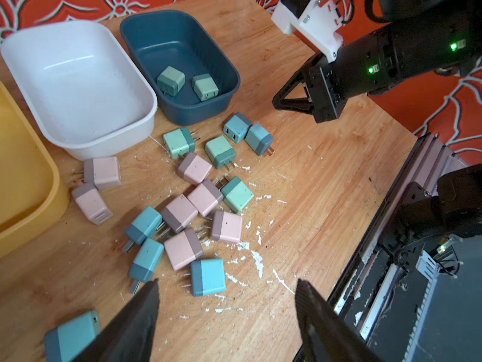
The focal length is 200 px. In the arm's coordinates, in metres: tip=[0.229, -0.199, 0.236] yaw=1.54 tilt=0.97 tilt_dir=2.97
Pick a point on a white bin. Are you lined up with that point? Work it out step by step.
White bin: at (88, 93)
Going straight down, the gripper lands at: (193, 290)
Error right in the image ~ -0.219 m
Error up in the image ~ 0.305 m
Image right, in the arm's axes = (cos(yaw), sin(yaw)) = (cos(1.54), sin(1.54)) = (0.031, 1.000)
Image up, in the arm's axes = (-sin(yaw), cos(yaw)) = (-1.000, 0.031)
Move = error right * image right + error up * image up = -0.219 * (0.031, 1.000) + 0.305 * (-1.000, 0.031) = (-0.312, -0.210) m
New position = tip + move = (0.229, -0.199) + (-0.312, -0.210) = (-0.083, -0.409) m
Distance to move = sqrt((-0.312)**2 + (-0.210)**2) = 0.376 m
Lined up (within 0.02 m)? 0.376 >= 0.02, so no
